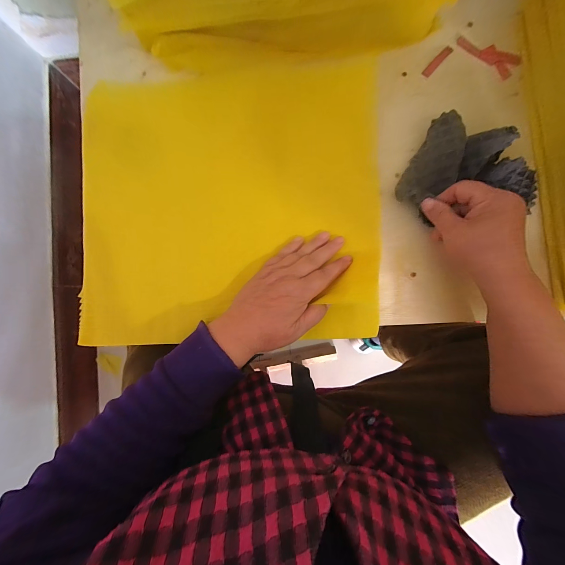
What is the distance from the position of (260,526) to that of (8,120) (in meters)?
0.93

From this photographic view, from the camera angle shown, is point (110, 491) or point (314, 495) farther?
point (110, 491)

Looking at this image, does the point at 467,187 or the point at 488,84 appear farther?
the point at 488,84

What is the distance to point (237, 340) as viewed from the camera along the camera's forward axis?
246 mm

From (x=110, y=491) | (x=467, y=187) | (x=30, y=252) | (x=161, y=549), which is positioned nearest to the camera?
(x=161, y=549)

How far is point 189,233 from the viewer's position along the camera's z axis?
0.992ft

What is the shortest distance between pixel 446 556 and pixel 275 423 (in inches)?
5.85

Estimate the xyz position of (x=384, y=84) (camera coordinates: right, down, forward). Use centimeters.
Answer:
(13.3, -25.7, 31.9)

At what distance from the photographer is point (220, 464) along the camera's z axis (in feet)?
0.62

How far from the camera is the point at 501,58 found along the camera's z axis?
0.30 m

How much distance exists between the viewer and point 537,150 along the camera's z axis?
300mm

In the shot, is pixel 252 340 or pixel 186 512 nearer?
pixel 186 512

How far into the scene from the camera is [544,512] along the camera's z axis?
0.21m

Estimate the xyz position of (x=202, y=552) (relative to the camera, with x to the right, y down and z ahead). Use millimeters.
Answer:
(-43, 147, 133)

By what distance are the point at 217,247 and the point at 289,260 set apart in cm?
9.1

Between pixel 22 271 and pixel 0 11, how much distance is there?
1.982ft

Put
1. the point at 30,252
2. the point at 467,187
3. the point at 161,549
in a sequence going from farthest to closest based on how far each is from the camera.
the point at 30,252 > the point at 467,187 > the point at 161,549

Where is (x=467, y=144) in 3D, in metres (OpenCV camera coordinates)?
(0.208, -0.156, 0.277)

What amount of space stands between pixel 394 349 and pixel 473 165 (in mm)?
365

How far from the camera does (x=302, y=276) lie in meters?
0.26

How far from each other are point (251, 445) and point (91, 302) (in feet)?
0.84

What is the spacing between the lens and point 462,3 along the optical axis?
306mm

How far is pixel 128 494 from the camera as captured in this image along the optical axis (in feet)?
0.65
